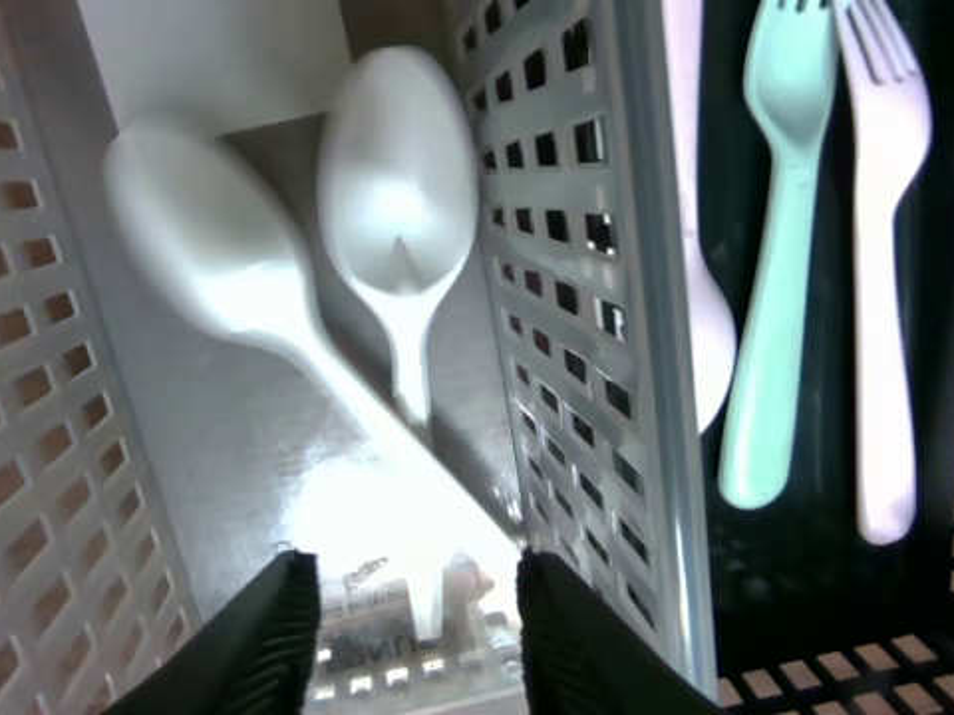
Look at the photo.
Operator: Which word, right or left, makes 'the white handle seen at 885,420 is not to the ___ of the gripper' true from the camera's view?
Robot: left
Operator: Would the white handle seen at 885,420 have a bigger row number than the white fork seen at 885,72 in an image array where row 0 is the top?
Robot: yes
Operator: Say the white fork seen at 885,72 is blown leftward. Does it drift toward the middle or the edge of the image?
Robot: the middle
